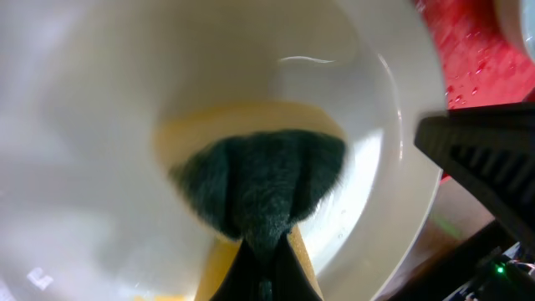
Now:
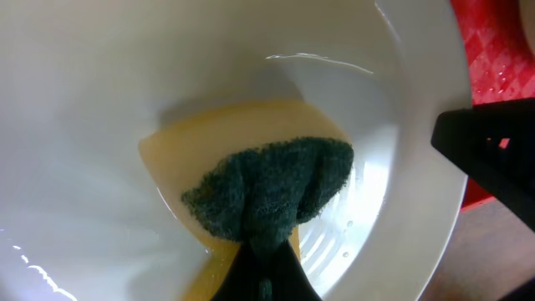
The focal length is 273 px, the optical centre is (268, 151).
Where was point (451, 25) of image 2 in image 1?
[425, 53]
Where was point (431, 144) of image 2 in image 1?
[414, 144]
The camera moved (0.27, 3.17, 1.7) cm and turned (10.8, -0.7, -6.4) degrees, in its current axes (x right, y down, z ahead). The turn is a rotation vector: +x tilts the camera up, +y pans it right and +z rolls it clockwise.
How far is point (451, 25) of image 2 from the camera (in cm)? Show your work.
In image 1: (425, 53)
Lens distortion: small
With the camera's turn undone = (425, 53) rotated by (-10.8, 0.7, 6.4) degrees = (430, 125)
Disparity in y = 125 − 25 = 100 px
Pixels from centre = 125 − 151 = -26 px
Depth = (focal length × move down − pixels from centre × move ahead) / disparity = (273 × 3.17 − (-26) × 1.7) / 100 = (865.41 − (-44.2)) / 100 = 909.61 / 100 = 9.1 cm
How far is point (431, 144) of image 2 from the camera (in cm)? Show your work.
In image 1: (414, 144)
Lens distortion: small
With the camera's turn undone = (414, 144) rotated by (-10.8, 0.7, 6.4) degrees = (418, 213)
Disparity in y = 213 − 144 = 69 px
Pixels from centre = 213 − 151 = 62 px
Depth = (focal length × move down − pixels from centre × move ahead) / disparity = (273 × 3.17 − 62 × 1.7) / 69 = (865.41 − 105.4) / 69 = 760.01 / 69 = 11.0 cm
